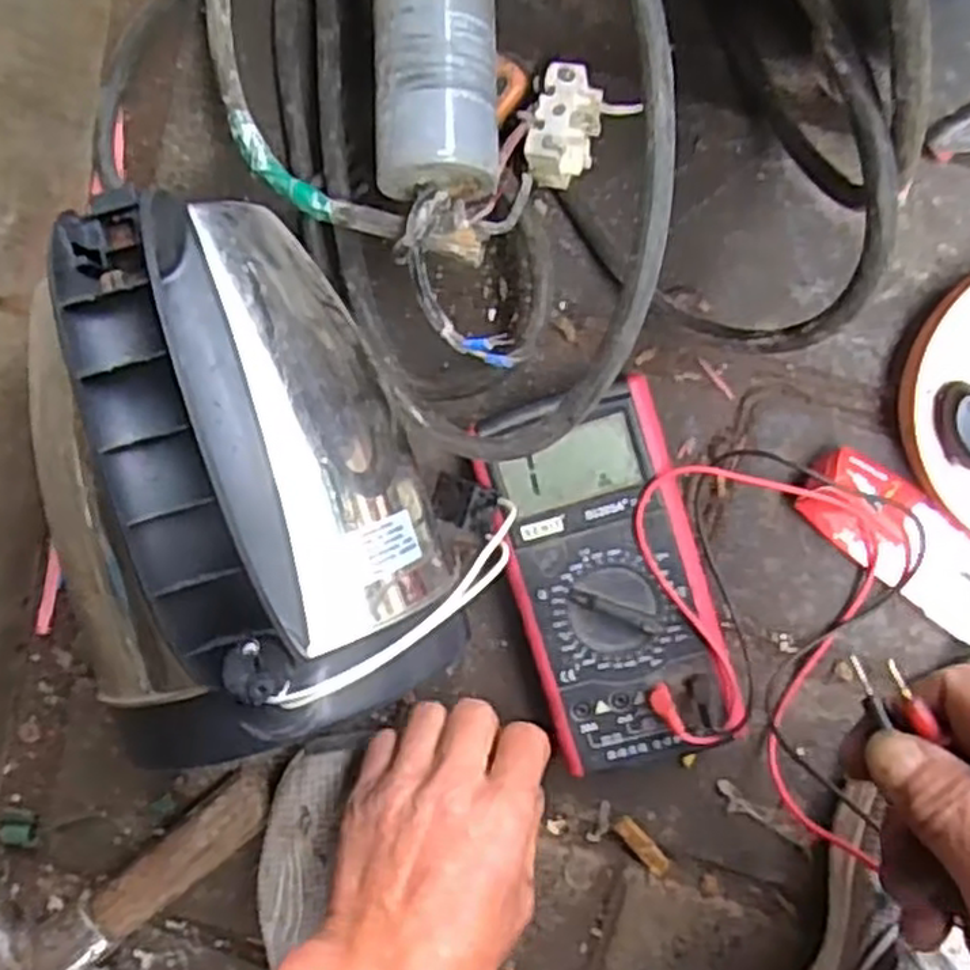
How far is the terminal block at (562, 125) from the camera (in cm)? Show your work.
Endpoints: (580, 63), (549, 188)
Actual span: about 5.6 cm
Span in the image = sqrt((580 - 549)^2 + (188 - 63)^2) = 129 px
Focal length: about 920 px
Distance from the camera = focal length * actual span / span in the image = 920 * 5.6 / 129 = 39.9 cm
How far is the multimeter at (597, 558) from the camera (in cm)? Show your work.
Endpoints: (569, 432), (670, 755)
Actual span: about 16.2 cm
Span in the image = sqrt((670 - 569)^2 + (755 - 432)^2) = 338 px
Distance from the camera = focal length * actual span / span in the image = 920 * 16.2 / 338 = 44.1 cm
